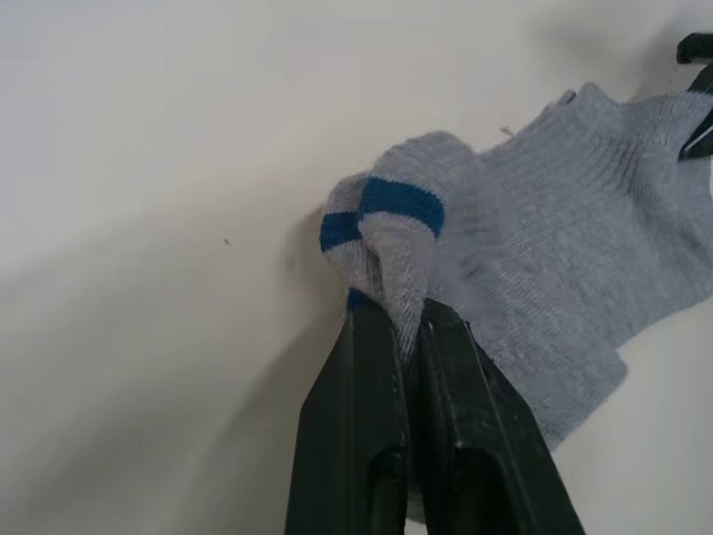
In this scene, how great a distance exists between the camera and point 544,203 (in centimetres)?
13.2

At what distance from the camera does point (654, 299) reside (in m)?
0.13

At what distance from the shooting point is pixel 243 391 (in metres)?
0.10

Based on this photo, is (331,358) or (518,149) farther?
(518,149)

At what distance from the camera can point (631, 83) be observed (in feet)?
0.74

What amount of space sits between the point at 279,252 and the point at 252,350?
2.6 centimetres

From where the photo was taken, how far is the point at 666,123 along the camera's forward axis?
5.99 inches

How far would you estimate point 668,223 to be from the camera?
0.466 feet

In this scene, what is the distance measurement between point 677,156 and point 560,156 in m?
0.05

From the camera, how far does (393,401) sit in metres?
0.06

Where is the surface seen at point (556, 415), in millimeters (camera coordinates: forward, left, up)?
(103, -47, -35)

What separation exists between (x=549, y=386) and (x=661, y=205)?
8.4 cm

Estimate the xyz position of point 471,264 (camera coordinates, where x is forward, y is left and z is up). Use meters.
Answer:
(0.108, -0.028, 0.000)

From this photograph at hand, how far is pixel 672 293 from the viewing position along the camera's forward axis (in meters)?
0.14

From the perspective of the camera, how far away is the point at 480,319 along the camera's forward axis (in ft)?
0.34

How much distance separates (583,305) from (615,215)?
42mm

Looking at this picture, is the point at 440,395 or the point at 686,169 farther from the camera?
the point at 686,169

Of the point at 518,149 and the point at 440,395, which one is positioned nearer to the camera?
the point at 440,395

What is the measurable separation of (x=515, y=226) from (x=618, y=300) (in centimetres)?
3.8

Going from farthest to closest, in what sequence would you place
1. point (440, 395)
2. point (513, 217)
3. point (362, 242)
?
point (513, 217) > point (362, 242) > point (440, 395)

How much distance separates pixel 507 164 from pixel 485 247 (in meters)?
0.04

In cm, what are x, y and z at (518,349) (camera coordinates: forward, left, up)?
(10.4, -3.8, -2.0)

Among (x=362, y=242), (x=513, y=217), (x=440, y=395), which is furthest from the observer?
(x=513, y=217)
